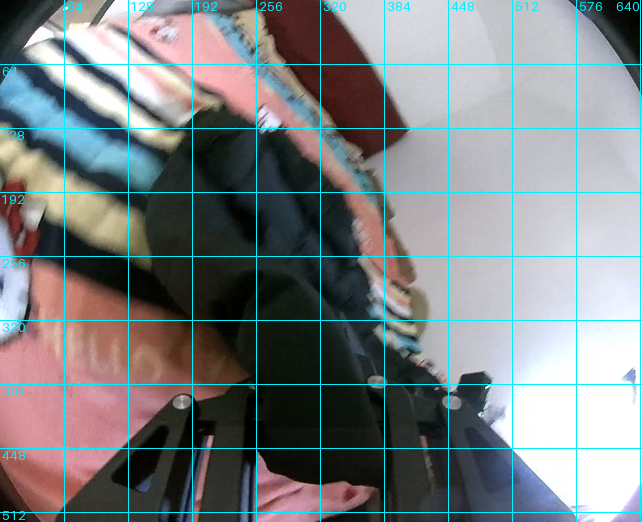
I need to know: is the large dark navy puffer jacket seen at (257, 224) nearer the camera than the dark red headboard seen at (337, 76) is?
Yes.
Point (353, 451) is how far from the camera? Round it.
From where the picture was taken, point (353, 451) is about 2 in away.
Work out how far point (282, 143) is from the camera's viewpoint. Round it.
By my estimate, point (282, 143) is 14 in from the camera.
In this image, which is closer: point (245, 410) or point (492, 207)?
When point (245, 410) and point (492, 207) are compared by distance to the camera, the closer is point (245, 410).
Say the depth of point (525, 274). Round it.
The distance between the camera and point (525, 274) comes out to 35 in.
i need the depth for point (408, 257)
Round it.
The range from the camera to point (408, 257) is 52 in.
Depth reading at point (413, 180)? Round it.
Seen from the camera, point (413, 180) lies at a depth of 60 in.
